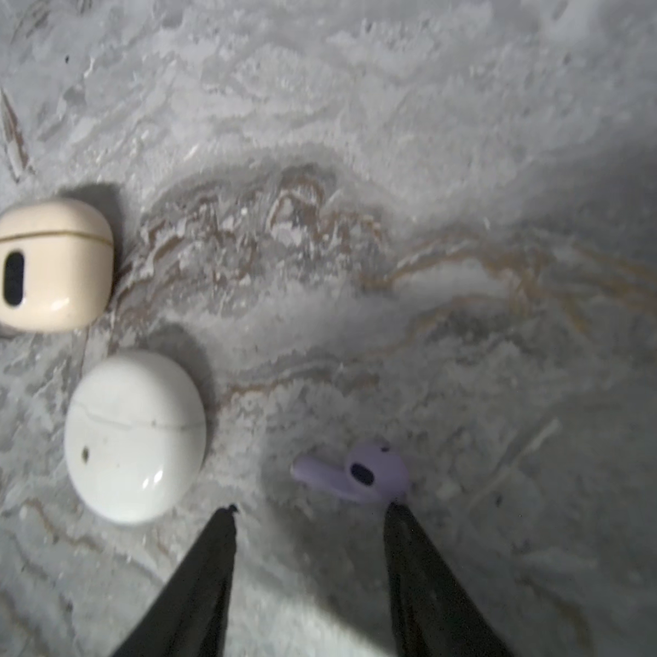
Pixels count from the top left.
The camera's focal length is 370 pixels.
### Find x, y, z, in cm, such that the lavender earbud is at the fingertip point plus (x, y, z) along the camera axes x right, y down, z forward.
(1.8, -0.9, 0.6)

